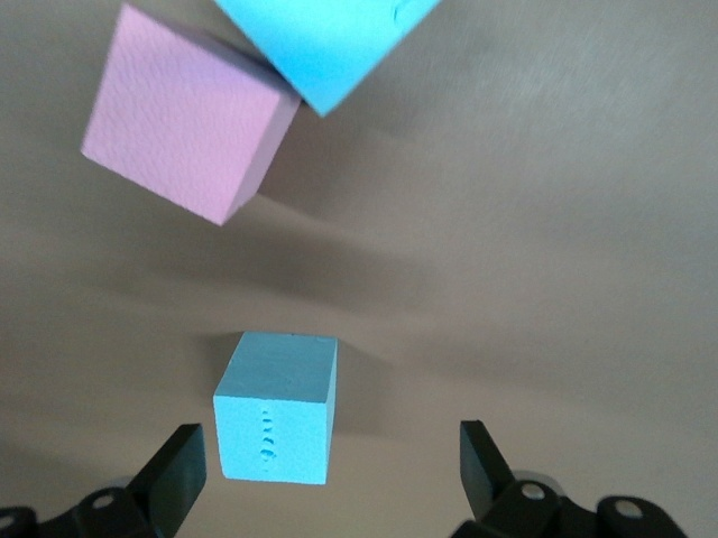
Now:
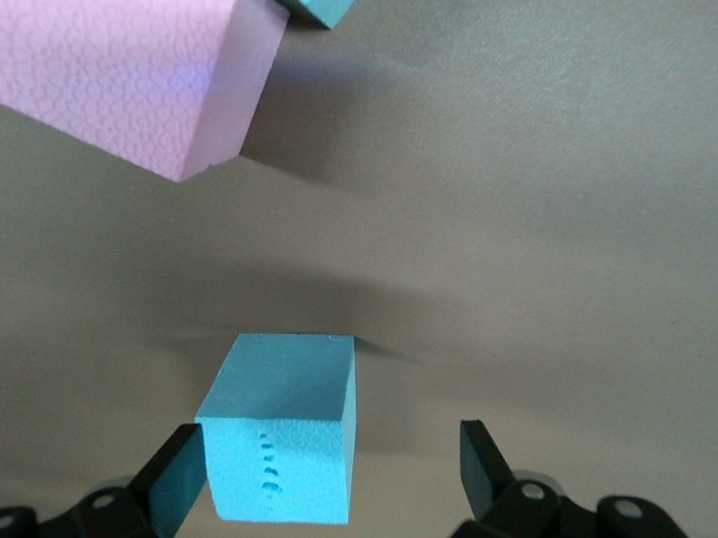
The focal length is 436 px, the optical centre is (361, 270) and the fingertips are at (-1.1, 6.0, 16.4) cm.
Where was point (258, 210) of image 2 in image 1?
[267, 235]
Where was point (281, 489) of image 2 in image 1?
[275, 455]
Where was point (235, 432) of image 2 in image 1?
[243, 408]
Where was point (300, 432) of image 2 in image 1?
[293, 410]
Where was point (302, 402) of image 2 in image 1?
[296, 388]
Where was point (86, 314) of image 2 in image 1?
[121, 314]
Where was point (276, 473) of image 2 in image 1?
[272, 442]
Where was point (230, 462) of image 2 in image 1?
[237, 432]
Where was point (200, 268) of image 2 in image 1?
[217, 279]
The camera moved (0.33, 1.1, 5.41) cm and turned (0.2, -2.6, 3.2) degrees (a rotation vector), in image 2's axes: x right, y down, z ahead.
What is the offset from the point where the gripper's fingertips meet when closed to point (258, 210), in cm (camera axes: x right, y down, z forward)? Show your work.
In image 1: (267, 235)
Lens distortion: small
Corrected for the turn = (267, 235) rotated by (-0.2, 2.6, -3.2) degrees = (286, 242)
Parallax in y = 242 - 210 = 32 px
Pixels from centre = 242 - 270 = -28 px
Depth = (focal length · move down - pixels from centre · move ahead) / parallax = (436 · 1.1 - (-28) · 5.41) / 32 = (479.6 - (-151.48)) / 32 = 631.08 / 32 = 19.7 cm
Right of the camera = (x - centre x) · depth / focal length = (258 - 361) · 19.7 / 436 = -4.7 cm
Down from the camera = (y - centre y) · depth / focal length = (210 - 270) · 19.7 / 436 = -2.7 cm
Offset = (right, down, depth) - fingertips = (-4.7, -2.7, 19.7) - (-1.1, 6.0, 16.4) = (-3.6, -8.7, 3.3) cm
Would the fingertips close on that exact spot? no
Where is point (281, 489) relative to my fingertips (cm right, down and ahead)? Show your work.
In image 1: (275, 455)
Lens distortion: small
Corrected for the turn = (275, 455) rotated by (-0.2, 2.6, -3.2) degrees = (306, 459)
Parallax in y = 459 - 489 = -30 px
Pixels from centre = 459 - 270 = 189 px
Depth = (focal length · move down - pixels from centre · move ahead) / parallax = (436 · 1.1 - 189 · 5.41) / (-30) = (479.6 - 1022.49) / (-30) = -542.89 / (-30) = 18.1 cm
Right of the camera = (x - centre x) · depth / focal length = (281 - 361) · 18.1 / 436 = -3.3 cm
Down from the camera = (y - centre y) · depth / focal length = (489 - 270) · 18.1 / 436 = 9.1 cm
Offset = (right, down, depth) - fingertips = (-3.3, 9.1, 18.1) - (-1.1, 6.0, 16.4) = (-2.2, 3.1, 1.7) cm
Would the fingertips close on that exact spot? no
